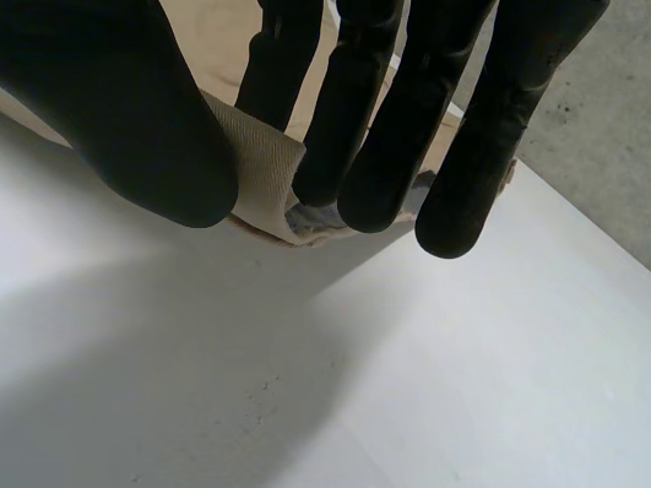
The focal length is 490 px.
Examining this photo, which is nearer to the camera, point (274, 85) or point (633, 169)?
point (274, 85)

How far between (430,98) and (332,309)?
0.342 ft

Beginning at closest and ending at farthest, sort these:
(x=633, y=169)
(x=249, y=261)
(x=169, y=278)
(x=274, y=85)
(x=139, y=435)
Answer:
1. (x=139, y=435)
2. (x=274, y=85)
3. (x=169, y=278)
4. (x=249, y=261)
5. (x=633, y=169)

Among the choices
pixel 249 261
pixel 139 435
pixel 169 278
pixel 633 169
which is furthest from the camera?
pixel 633 169

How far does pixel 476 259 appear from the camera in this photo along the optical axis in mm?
318

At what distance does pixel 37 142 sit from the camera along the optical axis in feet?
0.580

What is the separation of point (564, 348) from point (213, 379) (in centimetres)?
22.8

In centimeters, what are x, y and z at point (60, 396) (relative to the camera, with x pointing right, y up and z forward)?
(-6.8, -3.9, 11.9)

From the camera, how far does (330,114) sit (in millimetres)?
138

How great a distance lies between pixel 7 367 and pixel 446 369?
0.170 metres

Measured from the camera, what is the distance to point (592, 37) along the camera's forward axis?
0.555m

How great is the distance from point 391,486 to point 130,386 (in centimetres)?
8.9

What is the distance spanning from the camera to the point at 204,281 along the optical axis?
17.4 centimetres

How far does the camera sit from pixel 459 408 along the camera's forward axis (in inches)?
8.01

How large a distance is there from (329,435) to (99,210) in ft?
0.368

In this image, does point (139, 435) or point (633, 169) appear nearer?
point (139, 435)

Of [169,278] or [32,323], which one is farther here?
[169,278]

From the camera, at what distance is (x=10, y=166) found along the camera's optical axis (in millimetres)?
161

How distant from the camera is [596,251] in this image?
0.504 meters

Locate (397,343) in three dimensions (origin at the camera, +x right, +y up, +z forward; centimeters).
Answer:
(3.1, -4.3, 21.1)

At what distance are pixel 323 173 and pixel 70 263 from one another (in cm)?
8.4

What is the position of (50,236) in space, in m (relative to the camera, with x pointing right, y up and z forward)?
(-0.089, 0.003, 0.151)

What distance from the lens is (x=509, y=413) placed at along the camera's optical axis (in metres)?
0.221
